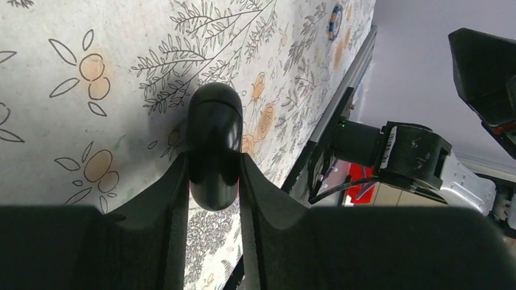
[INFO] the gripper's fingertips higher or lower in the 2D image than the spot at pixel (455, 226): higher
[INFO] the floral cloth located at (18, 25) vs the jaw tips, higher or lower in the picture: higher
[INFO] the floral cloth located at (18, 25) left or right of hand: left
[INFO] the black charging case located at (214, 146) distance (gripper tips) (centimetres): 2
